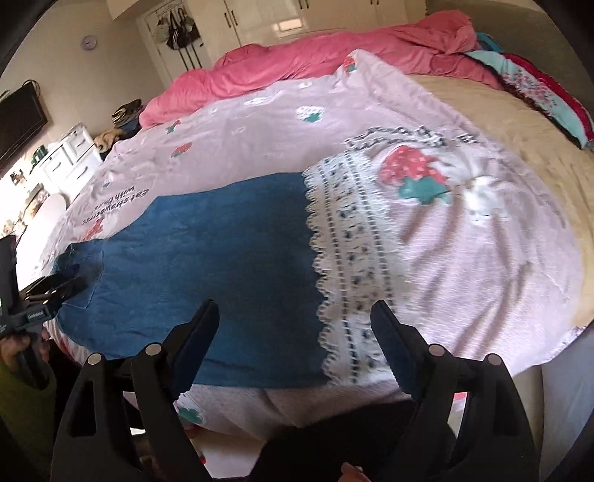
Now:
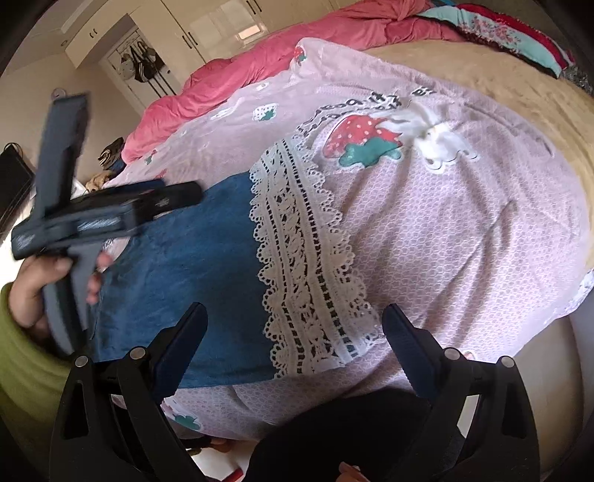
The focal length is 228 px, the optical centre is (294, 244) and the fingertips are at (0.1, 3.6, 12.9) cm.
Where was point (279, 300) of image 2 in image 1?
[338, 313]
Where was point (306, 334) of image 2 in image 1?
[364, 348]
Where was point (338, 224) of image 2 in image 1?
[400, 253]
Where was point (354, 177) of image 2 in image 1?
[411, 210]
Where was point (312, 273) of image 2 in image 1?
[380, 296]
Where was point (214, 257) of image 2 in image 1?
[258, 255]
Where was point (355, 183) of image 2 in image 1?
[412, 217]
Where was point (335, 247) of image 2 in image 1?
[402, 276]
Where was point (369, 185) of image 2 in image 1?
[425, 223]
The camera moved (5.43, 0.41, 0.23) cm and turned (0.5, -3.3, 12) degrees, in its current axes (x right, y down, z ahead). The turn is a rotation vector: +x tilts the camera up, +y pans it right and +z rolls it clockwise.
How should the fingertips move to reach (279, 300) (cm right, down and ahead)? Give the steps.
Match in image 1: (338, 313)
Lens distortion: small
With the camera's turn undone = (338, 313) rotated by (-0.5, 3.3, -12) degrees = (366, 304)
Shift in x = 366 - 279 = 87 px
Pixels from centre = 366 - 294 = 72 px
Depth = (focal length * move right - pixels from centre * move ahead) / shift = (228 * 5.43 - 72 * 0.23) / 87 = (1238.04 - 16.56) / 87 = 1221.48 / 87 = 14.0 cm
Right of the camera = (x - centre x) * depth / focal length = (279 - 294) * 14.0 / 228 = -0.9 cm
Down from the camera = (y - centre y) * depth / focal length = (300 - 244) * 14.0 / 228 = 3.4 cm
From the fingertips = (right, down, depth) - fingertips = (-0.9, 3.4, 14.0) - (0.1, 3.6, 12.9) = (-1.0, -0.2, 1.1) cm
Between the fingers? maybe
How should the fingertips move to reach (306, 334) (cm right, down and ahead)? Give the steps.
Match in image 1: (364, 348)
Lens distortion: too large to triangulate
Depth ~ 11.5 cm
Right of the camera ~ 0.6 cm
Down from the camera ~ 4.8 cm
From the fingertips = (right, down, depth) - fingertips = (0.6, 4.8, 11.5) - (0.1, 3.6, 12.9) = (0.5, 1.2, -1.4) cm
Between the fingers? yes
